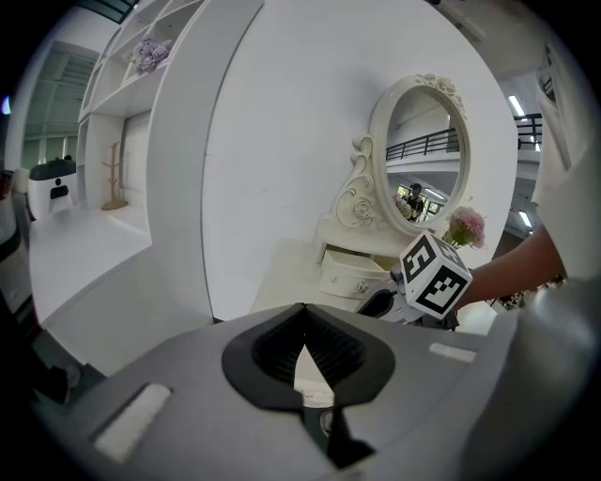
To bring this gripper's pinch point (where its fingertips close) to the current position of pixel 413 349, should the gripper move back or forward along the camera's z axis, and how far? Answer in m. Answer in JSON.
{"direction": "back", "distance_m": 0.068}

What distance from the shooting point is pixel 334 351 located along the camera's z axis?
6.6 centimetres

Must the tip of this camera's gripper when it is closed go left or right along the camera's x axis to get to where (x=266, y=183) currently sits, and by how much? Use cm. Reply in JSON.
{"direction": "left", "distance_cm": 13.7}

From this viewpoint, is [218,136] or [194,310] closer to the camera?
[218,136]

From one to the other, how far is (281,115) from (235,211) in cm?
39.0

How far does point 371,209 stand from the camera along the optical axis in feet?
1.51

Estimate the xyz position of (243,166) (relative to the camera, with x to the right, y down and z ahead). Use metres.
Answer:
(-0.211, -0.258, 0.457)

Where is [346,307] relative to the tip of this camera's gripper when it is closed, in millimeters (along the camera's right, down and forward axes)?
(88, 96, 171)

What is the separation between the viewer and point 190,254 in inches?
19.61

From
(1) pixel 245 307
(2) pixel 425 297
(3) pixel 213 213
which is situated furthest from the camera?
(1) pixel 245 307

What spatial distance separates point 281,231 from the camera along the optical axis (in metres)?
0.54

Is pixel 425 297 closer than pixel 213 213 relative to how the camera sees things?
Yes

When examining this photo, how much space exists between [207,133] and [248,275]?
62.0cm

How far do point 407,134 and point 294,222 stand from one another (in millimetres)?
5378

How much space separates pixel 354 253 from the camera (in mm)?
396

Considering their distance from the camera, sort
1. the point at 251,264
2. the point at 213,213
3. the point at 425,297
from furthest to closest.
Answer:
the point at 251,264
the point at 213,213
the point at 425,297

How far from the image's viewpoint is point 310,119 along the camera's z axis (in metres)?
0.39

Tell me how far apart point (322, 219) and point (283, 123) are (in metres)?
0.36

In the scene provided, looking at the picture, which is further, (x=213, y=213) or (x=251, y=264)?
(x=251, y=264)

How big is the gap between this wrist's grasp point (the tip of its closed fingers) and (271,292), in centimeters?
19.5

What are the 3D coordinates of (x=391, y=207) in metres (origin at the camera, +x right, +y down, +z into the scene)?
(0.308, -0.109, 0.441)

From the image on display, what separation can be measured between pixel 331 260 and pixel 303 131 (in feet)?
1.38

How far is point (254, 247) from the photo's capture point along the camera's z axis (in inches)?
22.33

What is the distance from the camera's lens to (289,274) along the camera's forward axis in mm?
352

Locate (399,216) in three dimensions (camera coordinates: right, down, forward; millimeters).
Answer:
(351, -79, 452)

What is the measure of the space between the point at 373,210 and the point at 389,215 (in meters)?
0.06

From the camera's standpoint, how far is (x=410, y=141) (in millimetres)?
3369
